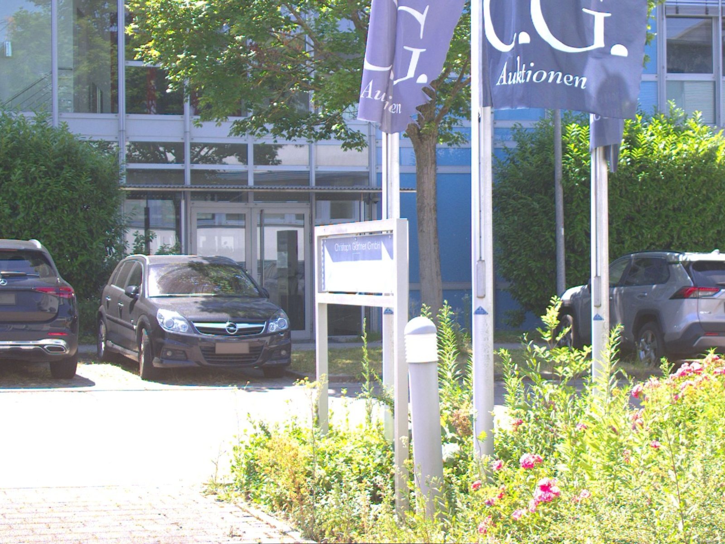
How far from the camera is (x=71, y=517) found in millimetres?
8997

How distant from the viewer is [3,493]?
10011 millimetres

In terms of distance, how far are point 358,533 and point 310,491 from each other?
0.80 meters

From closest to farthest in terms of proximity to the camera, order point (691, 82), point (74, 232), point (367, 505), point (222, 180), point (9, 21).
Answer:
1. point (367, 505)
2. point (74, 232)
3. point (9, 21)
4. point (691, 82)
5. point (222, 180)

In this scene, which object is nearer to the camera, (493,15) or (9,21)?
(493,15)

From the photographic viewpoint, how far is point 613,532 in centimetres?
518

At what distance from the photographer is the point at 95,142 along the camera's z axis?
2438 centimetres

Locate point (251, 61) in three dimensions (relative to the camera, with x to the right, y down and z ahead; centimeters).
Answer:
(-155, -291, 2164)

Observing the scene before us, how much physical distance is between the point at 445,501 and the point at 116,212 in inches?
676

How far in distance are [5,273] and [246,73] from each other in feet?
16.3

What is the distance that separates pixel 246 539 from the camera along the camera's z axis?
835 cm

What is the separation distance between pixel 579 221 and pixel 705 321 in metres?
6.41

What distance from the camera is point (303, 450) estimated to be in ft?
27.3

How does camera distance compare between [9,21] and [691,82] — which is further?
[691,82]

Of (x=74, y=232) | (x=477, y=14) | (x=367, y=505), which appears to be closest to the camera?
(x=367, y=505)

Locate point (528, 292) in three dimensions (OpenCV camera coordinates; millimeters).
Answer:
(2919, 354, 27406)

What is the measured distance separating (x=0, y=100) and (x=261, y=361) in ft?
36.9

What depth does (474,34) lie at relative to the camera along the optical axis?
9330 millimetres

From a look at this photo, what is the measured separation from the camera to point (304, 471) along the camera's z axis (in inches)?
333

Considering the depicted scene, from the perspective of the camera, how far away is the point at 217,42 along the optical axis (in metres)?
20.2

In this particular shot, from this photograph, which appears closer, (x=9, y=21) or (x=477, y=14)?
(x=477, y=14)

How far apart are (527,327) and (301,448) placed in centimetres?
1937

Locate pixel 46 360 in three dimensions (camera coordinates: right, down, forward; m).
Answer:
(-3.61, 1.01, 17.72)
